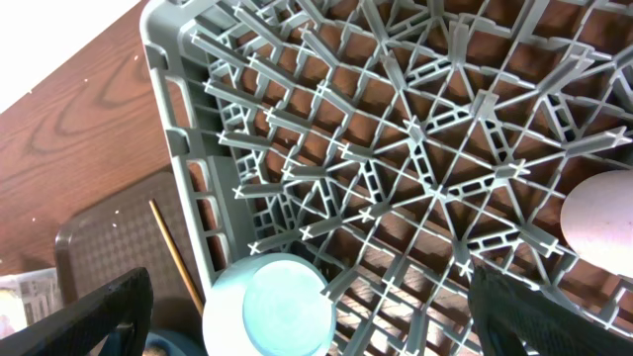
**Question:** Would the gripper still be short of the chopstick located at column 172, row 247 after advancing 10cm in the direction it points?
**Answer:** yes

**Question:** lateral offset of the chopstick located at column 172, row 247 from the gripper fingers?
**Answer:** left by 18.7cm

